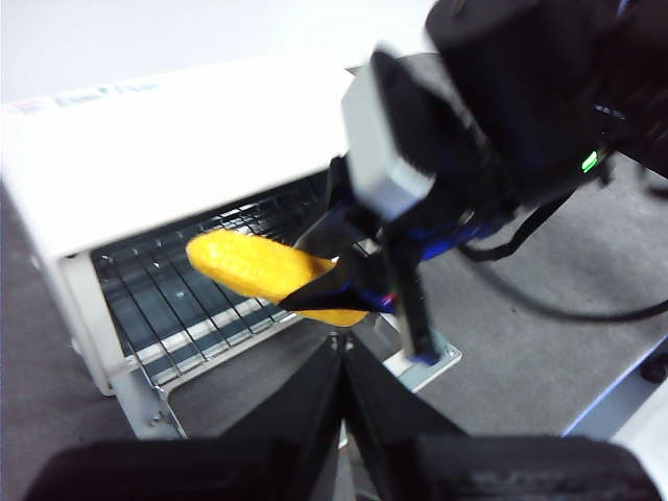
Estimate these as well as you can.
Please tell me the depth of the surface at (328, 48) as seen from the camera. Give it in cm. 98.2
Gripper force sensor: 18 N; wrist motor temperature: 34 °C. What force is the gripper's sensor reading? The gripper force sensor reads 18 N.
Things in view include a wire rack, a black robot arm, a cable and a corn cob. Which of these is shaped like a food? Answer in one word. Corn
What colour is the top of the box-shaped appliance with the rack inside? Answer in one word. White
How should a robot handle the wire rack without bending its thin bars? Hold it gently by its sturdy outer frame and avoid pressing on the thin bars.
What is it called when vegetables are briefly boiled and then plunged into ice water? Blanching
